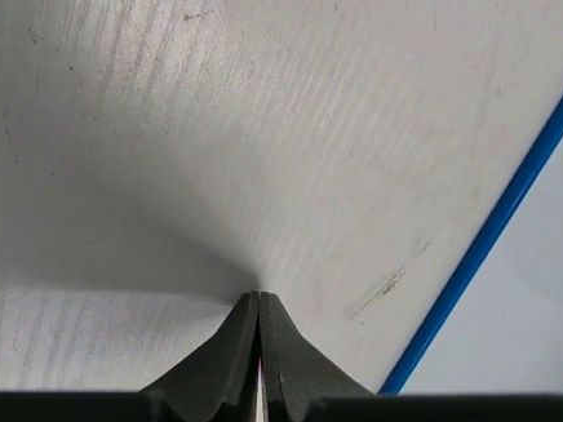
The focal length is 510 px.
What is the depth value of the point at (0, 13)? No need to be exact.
It's 9 centimetres away.
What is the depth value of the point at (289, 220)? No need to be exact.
It's 14 centimetres away.
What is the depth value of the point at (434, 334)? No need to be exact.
It's 21 centimetres away.
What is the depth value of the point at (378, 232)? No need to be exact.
It's 16 centimetres away.
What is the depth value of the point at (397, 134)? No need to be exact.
It's 15 centimetres away.
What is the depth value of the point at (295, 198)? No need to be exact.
It's 14 centimetres away.
